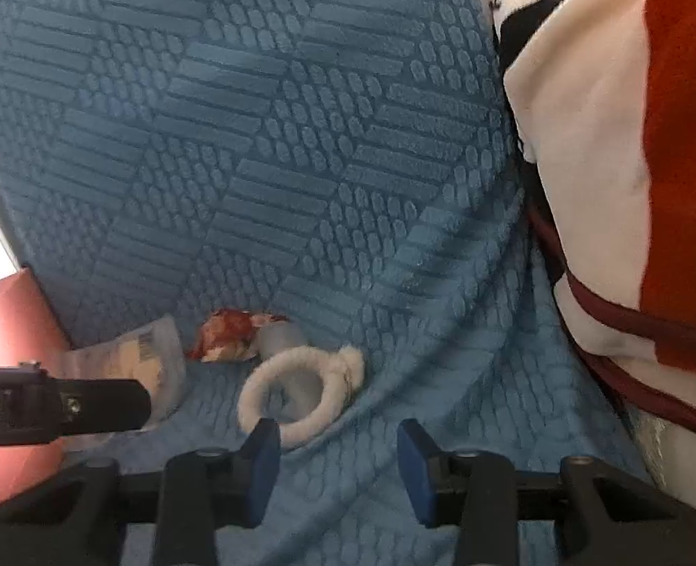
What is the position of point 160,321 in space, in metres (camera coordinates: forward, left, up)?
(0.363, 0.141, -0.028)

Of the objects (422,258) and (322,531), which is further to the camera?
(422,258)

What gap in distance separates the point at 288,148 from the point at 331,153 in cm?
2.7

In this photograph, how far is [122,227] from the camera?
328mm

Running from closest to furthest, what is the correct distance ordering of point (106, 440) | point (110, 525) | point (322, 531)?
1. point (110, 525)
2. point (322, 531)
3. point (106, 440)

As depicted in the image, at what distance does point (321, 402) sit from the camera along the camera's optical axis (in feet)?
0.96

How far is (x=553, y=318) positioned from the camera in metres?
0.28

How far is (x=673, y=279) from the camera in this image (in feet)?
0.51

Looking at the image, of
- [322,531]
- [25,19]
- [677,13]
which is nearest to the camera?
[677,13]

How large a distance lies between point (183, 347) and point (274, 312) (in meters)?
0.08

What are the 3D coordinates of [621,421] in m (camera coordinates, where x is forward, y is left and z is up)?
(0.240, -0.149, -0.073)

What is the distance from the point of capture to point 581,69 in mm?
191

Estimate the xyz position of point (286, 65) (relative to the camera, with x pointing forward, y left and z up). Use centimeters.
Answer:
(28.3, 3.6, 13.0)

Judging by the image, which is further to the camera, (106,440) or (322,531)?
(106,440)

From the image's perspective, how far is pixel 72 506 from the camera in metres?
0.07

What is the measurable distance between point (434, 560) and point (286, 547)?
0.07 meters

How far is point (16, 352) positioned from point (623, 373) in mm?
389

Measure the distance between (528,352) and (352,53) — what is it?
0.20m

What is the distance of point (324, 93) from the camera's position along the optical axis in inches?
11.45

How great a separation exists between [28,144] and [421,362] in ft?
1.01

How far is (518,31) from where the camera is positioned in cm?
24.3

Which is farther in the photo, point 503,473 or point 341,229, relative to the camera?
point 341,229

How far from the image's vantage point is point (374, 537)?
22.0 cm
